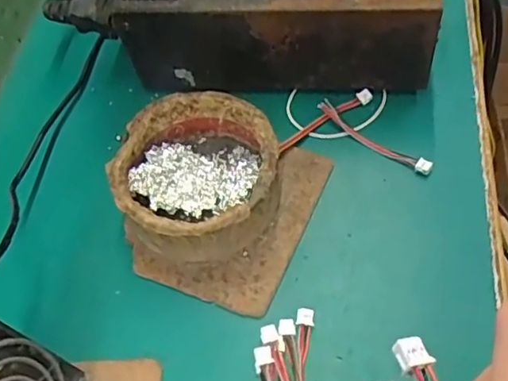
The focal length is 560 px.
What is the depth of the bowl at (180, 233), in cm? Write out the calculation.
Edges: (107, 177), (278, 177)
Physical span ≈ 9.1 cm
Span in pixels = 278 − 107 = 171 px
Depth = focal length × physical span / span in pixels = 560 × 9.1 / 171 = 29.8 cm
